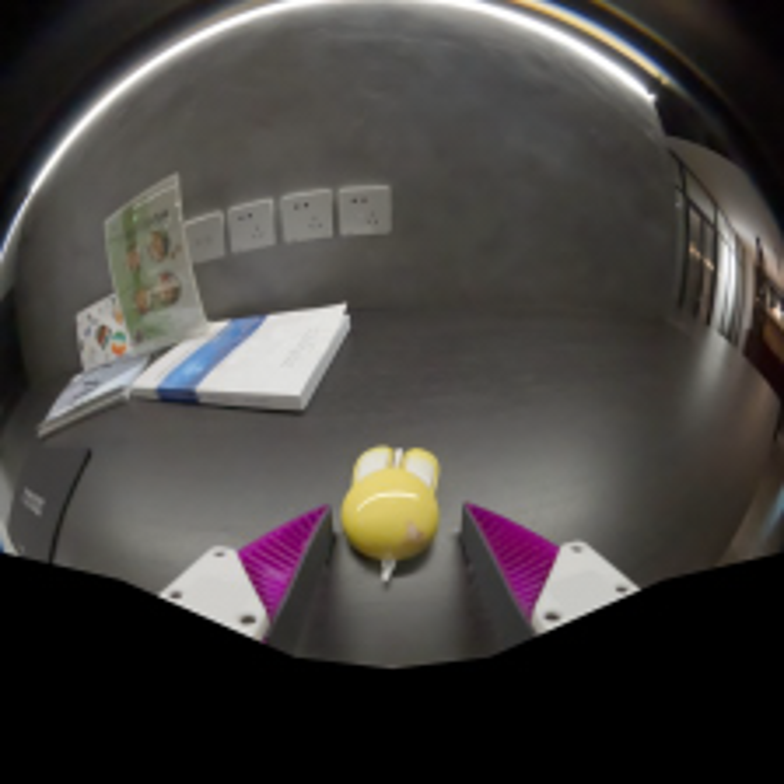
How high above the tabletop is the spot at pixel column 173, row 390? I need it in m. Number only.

0.018

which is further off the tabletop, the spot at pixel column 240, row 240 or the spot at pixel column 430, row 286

spot at pixel column 240, row 240

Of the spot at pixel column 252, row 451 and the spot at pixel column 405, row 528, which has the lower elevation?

spot at pixel column 252, row 451

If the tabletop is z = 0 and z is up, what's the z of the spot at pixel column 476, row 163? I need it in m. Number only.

0.292

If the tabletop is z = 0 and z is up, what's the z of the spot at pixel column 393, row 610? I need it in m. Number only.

0.000

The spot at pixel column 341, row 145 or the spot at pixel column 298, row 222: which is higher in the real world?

spot at pixel column 341, row 145

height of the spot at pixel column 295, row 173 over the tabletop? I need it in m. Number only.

0.277

